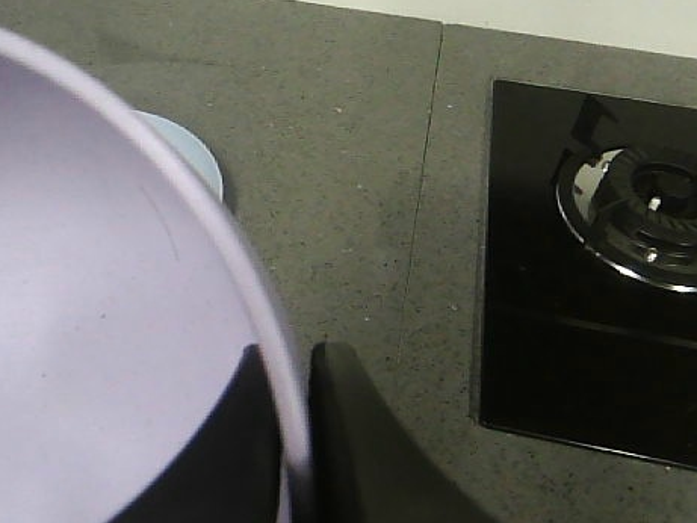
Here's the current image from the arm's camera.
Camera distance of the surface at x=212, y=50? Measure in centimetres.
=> ~78.3 cm
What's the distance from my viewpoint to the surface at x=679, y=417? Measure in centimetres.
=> ~53.8 cm
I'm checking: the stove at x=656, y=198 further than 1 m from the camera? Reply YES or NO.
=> NO
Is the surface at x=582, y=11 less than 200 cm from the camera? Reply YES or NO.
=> YES
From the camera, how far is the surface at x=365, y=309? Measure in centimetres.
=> ~57.9 cm
